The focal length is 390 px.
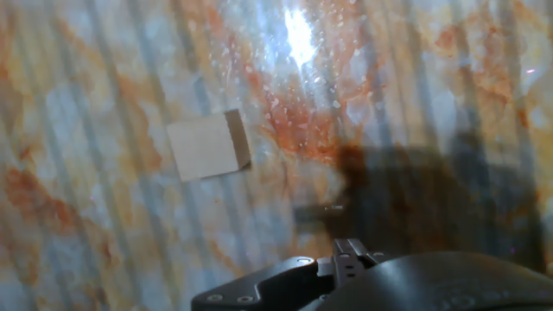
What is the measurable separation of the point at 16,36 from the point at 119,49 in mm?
117

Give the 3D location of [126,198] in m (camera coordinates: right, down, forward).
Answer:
(-0.178, 0.047, 0.449)

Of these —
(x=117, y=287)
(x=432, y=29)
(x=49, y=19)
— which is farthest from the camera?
(x=117, y=287)

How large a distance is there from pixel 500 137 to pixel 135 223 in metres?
0.41

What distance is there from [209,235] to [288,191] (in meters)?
0.10

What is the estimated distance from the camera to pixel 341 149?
0.42 meters

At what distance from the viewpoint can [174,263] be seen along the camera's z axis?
0.46 metres

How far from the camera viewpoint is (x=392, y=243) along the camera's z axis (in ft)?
1.42

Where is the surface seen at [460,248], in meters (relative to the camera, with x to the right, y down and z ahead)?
(0.194, 0.099, 0.427)

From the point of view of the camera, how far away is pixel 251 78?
41.4 centimetres

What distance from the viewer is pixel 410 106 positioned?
406mm

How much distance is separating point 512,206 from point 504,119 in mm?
93

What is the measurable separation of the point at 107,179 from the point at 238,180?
0.15 meters

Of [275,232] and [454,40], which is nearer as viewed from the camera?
[454,40]

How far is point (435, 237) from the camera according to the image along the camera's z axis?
427mm

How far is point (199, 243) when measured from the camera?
1.480 ft

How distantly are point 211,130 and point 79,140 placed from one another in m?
0.18

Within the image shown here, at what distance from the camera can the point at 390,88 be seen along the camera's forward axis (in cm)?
40.5

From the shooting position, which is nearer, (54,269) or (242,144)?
(242,144)

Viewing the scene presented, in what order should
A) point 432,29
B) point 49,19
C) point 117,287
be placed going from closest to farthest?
point 432,29 → point 49,19 → point 117,287

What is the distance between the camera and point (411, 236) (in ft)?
1.41

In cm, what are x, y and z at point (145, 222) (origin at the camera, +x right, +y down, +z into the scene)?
(-15.7, 7.5, 45.2)

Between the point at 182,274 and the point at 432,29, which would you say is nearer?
the point at 432,29
